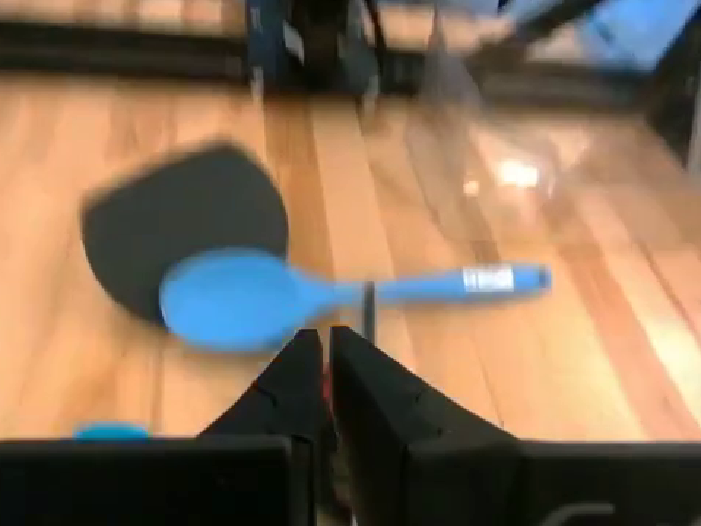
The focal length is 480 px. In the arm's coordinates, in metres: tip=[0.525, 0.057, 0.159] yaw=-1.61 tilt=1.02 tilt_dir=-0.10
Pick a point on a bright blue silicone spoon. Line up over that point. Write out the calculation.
Bright blue silicone spoon: pixel (238, 298)
Going straight down, the gripper lands at: (278, 508)
Offset right in the image ≈ -0.026 m
Offset up in the image ≈ 0.107 m
Image right, in the arm's axes = (cos(yaw), sin(yaw)) = (cos(-1.61), sin(-1.61)) = (-0.039, -0.999)
Image up, in the arm's axes = (-sin(yaw), cos(yaw)) = (0.999, -0.039)
Move = offset right × image right + offset up × image up = -0.026 × (-0.039, -0.999) + 0.107 × (0.999, -0.039) = (0.108, 0.022) m
Goal = tip + move = (0.525, 0.057) + (0.108, 0.022) = (0.633, 0.079) m
Length of the move = √(0.108² + 0.022²) = 0.110 m
Lined up already (within 0.02 m)? 0.110 ≥ 0.02, so no
